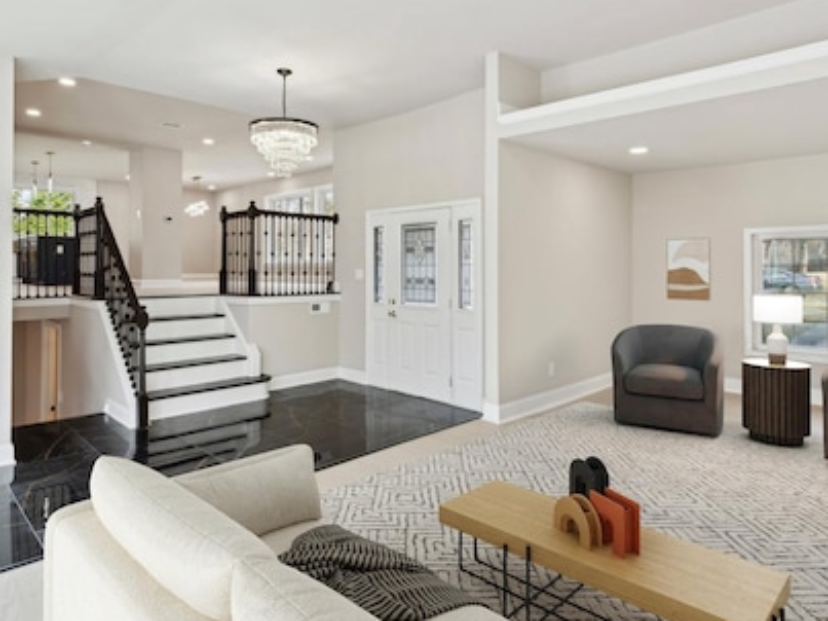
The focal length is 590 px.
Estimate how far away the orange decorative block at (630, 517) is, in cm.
216.2
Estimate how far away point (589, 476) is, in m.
2.40
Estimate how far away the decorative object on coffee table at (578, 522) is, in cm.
225.4
